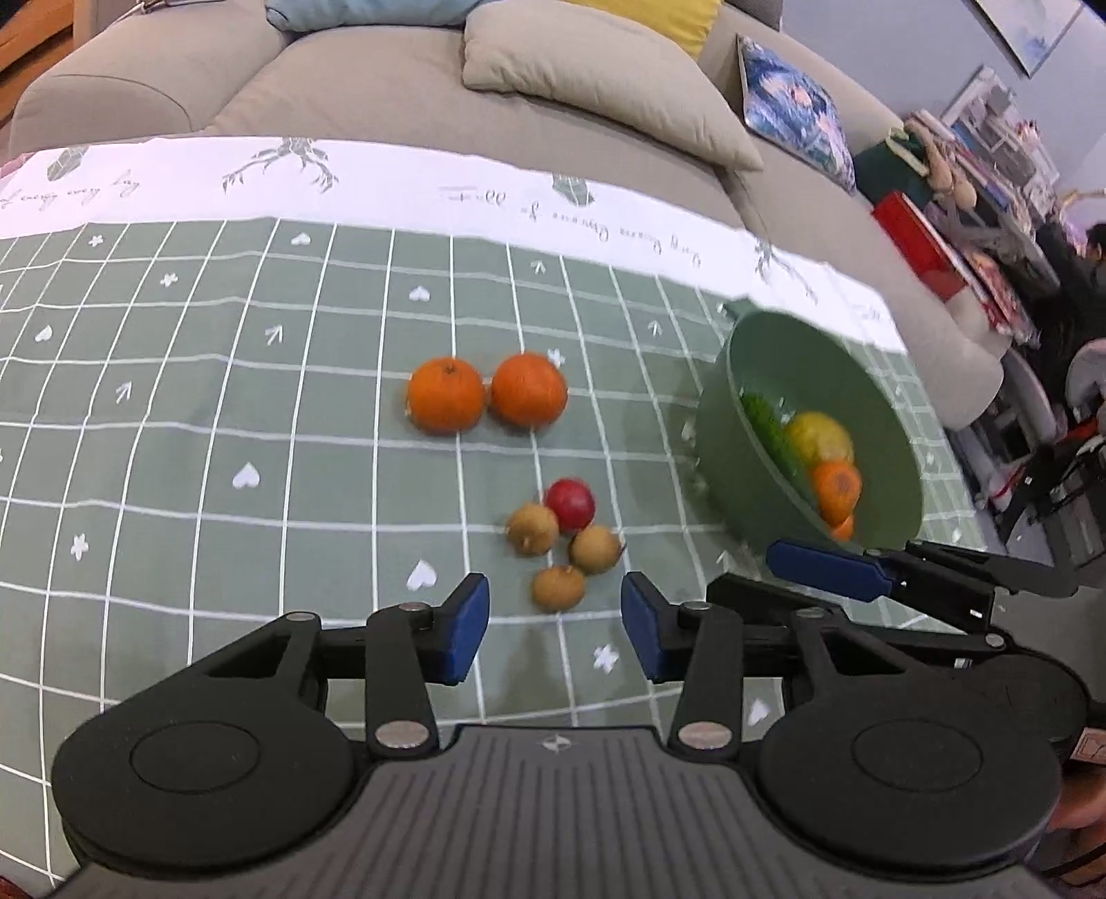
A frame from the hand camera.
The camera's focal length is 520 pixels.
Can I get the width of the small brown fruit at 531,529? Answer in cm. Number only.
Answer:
2.7
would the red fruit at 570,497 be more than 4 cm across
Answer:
No
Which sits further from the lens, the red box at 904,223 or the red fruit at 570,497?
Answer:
red box
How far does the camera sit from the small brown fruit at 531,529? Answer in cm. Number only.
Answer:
25.8
